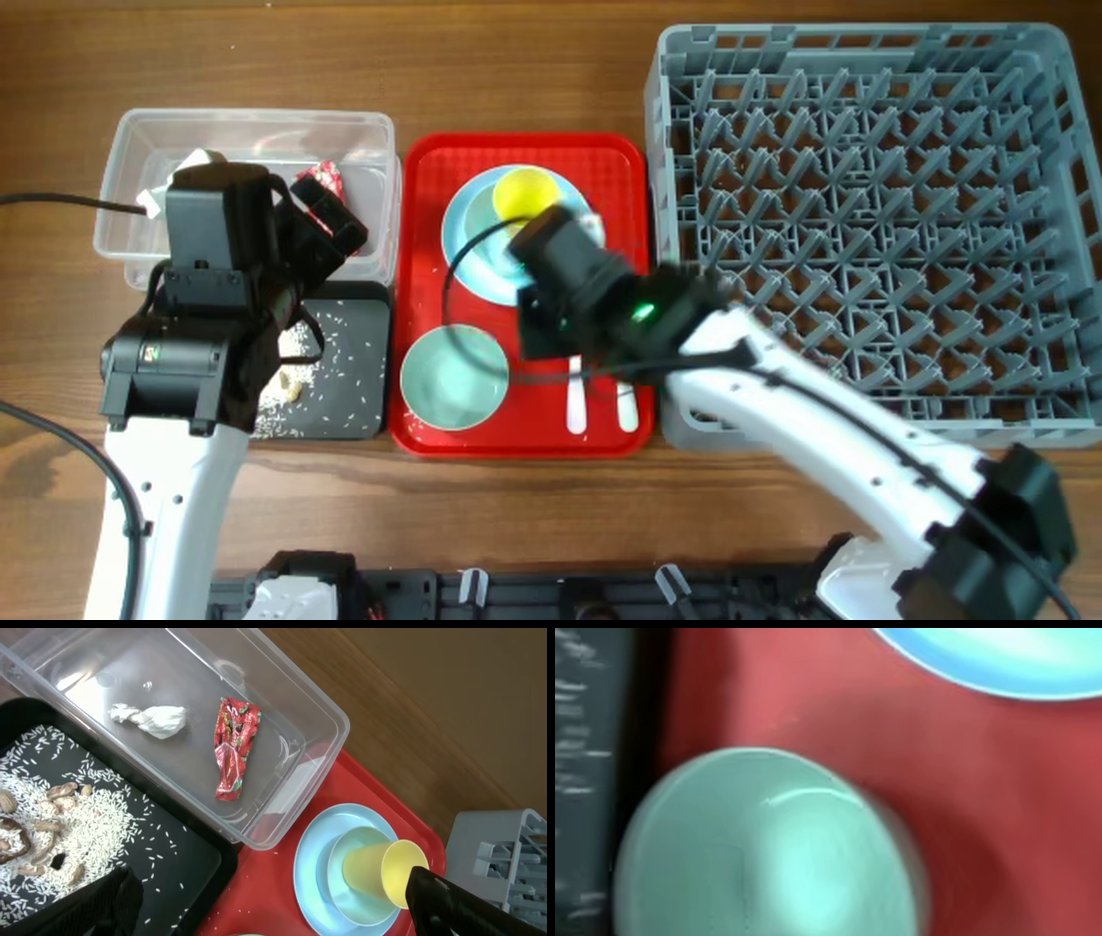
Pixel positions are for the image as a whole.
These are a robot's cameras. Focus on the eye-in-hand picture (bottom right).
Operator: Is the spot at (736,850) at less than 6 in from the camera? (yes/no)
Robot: no
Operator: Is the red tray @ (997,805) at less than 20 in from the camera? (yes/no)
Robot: yes
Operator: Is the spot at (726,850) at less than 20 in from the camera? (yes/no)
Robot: yes
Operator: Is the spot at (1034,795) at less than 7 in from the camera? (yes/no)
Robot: no
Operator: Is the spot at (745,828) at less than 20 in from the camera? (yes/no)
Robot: yes
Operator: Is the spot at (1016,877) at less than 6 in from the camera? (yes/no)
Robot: no
